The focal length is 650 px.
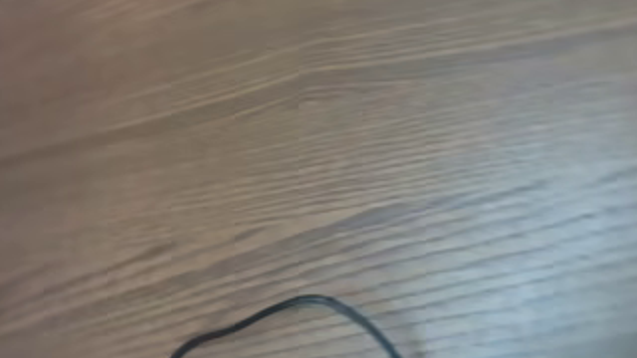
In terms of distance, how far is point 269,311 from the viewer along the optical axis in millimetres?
406

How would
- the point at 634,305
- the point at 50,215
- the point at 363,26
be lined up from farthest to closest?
the point at 50,215 → the point at 363,26 → the point at 634,305

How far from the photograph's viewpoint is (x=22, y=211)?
1.755 ft

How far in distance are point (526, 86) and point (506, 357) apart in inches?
6.52

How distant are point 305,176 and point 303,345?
11.0 cm

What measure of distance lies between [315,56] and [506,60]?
13.4 cm

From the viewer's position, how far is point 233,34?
48.9cm

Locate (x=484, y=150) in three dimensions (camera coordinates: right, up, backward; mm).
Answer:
(104, 18, -394)

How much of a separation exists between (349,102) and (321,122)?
2.3 cm

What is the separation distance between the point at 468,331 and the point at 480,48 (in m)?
0.179

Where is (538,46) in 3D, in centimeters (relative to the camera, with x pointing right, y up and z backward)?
(13.9, 8.4, -39.3)

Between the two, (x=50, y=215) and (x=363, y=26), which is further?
(x=50, y=215)

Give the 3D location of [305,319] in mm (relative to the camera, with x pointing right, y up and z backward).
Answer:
(-7, -90, -421)

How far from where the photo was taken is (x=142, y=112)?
50.8cm

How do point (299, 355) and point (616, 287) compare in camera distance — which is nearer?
point (616, 287)

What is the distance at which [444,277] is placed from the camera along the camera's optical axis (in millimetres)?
388

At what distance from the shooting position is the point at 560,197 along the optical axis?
36.9cm

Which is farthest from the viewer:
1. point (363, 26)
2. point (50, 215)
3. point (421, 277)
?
point (50, 215)

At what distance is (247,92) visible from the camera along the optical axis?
474mm

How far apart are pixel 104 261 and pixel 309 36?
21.9 cm

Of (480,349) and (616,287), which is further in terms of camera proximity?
(480,349)

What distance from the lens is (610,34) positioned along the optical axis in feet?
1.230

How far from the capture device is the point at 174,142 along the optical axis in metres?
0.491
